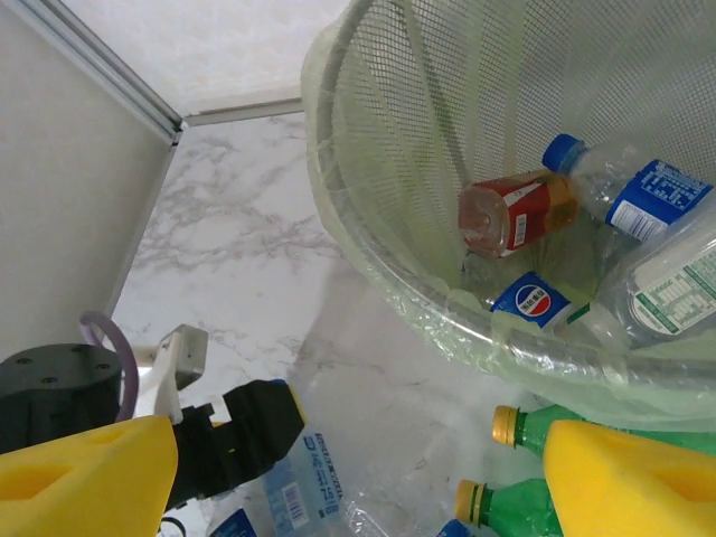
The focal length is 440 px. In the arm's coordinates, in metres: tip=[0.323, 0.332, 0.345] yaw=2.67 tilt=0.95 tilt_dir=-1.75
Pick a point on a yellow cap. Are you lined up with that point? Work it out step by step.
Yellow cap: pixel (506, 414)
Where the gripper would land if lowered vertically: (509, 481)
Error right in the image ≈ 0.008 m
Error up in the image ≈ 0.047 m
Image right, in the arm's axes = (cos(yaw), sin(yaw)) = (cos(2.67), sin(2.67)) = (-0.891, 0.454)
Image up, in the arm's axes = (-sin(yaw), cos(yaw)) = (-0.454, -0.891)
Move = error right × image right + error up × image up = 0.008 × (-0.891, 0.454) + 0.047 × (-0.454, -0.891) = (-0.028, -0.038) m
New position = tip + move = (0.323, 0.332) + (-0.028, -0.038) = (0.295, 0.294) m
Distance to move = √((-0.028)² + (-0.038)²) = 0.047 m
Lined up (within 0.02 m)? 0.047 ≥ 0.02, so no
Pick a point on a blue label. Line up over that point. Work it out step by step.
Blue label: pixel (530, 297)
Where the gripper would land if lowered vertically: (509, 481)
Error right in the image ≈ 0.041 m
Error up in the image ≈ 0.133 m
Image right, in the arm's axes = (cos(yaw), sin(yaw)) = (cos(2.67), sin(2.67)) = (-0.891, 0.454)
Image up, in the arm's axes = (-sin(yaw), cos(yaw)) = (-0.454, -0.891)
Move = error right × image right + error up × image up = 0.041 × (-0.891, 0.454) + 0.133 × (-0.454, -0.891) = (-0.097, -0.100) m
New position = tip + move = (0.323, 0.332) + (-0.097, -0.100) = (0.226, 0.232) m
Distance to move = √((-0.097)² + (-0.100)²) = 0.139 m
Lined up already (within 0.02 m)? 0.139 ≥ 0.02, so no
